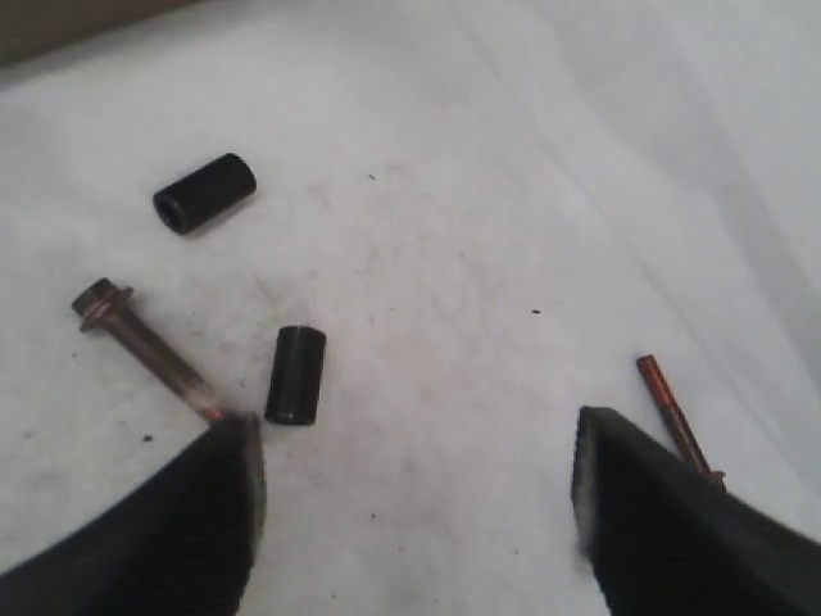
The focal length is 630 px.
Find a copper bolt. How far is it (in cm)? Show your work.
Position in the image: (100, 304)
Endpoints: (83, 292), (214, 387)
Span in pixels = sqrt((214 - 83)^2 + (387 - 292)^2) = 162 px
True span: about 5.1 cm
Distance from the camera = focal length * true span / span in pixels = 630 * 5.1 / 162 = 19.8 cm
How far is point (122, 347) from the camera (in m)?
0.206
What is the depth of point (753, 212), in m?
0.406
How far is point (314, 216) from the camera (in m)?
0.256
